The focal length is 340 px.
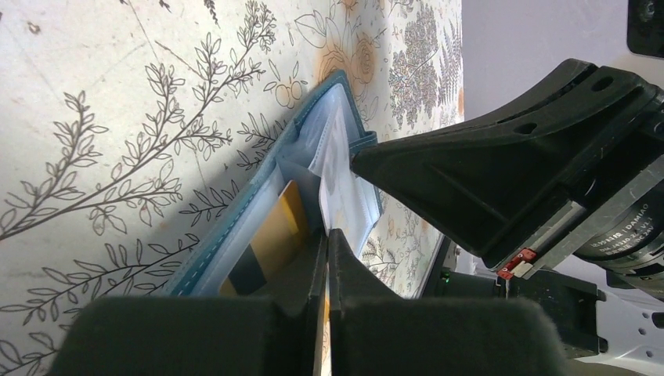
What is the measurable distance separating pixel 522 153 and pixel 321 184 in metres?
0.097

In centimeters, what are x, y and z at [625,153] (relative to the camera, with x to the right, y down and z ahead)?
(12.2, -1.6, 13.9)

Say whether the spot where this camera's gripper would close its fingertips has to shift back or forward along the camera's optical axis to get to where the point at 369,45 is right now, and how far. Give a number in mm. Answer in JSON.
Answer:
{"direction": "forward", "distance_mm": 62}

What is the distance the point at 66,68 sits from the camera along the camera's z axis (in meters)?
0.075

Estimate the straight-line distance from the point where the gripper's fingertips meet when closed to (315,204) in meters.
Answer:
0.024

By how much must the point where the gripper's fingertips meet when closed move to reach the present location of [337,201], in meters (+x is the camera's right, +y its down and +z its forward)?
(0.004, -0.014, 0.006)

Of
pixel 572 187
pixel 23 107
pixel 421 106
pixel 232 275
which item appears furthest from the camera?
pixel 421 106

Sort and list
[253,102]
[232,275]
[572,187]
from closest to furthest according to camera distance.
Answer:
1. [232,275]
2. [253,102]
3. [572,187]

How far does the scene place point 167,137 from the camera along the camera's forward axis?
0.098 m

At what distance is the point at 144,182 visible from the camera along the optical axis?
0.093 metres

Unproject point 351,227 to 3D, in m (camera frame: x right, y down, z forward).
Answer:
(0.009, 0.019, 0.176)

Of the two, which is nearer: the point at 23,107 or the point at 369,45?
the point at 23,107

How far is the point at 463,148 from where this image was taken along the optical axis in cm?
15.9

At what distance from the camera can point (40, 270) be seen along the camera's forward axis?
7.4 centimetres

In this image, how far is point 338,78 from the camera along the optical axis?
0.173 metres

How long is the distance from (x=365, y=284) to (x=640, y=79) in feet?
0.452

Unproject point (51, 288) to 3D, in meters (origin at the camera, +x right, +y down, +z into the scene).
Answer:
(-0.065, 0.022, 0.076)

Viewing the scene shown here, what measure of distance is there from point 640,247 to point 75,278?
0.734 ft

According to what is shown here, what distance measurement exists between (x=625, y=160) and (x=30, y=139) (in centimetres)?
19.9

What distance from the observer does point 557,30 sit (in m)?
0.458

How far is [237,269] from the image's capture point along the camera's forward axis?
10.0cm

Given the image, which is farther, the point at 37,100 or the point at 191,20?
the point at 191,20

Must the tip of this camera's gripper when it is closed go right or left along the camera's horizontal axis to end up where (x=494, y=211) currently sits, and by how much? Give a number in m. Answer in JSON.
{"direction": "right", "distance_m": 0.080}

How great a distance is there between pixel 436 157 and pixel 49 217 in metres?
0.146

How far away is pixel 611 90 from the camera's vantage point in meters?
0.132

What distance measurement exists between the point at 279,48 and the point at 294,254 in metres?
0.084

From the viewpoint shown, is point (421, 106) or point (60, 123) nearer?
point (60, 123)
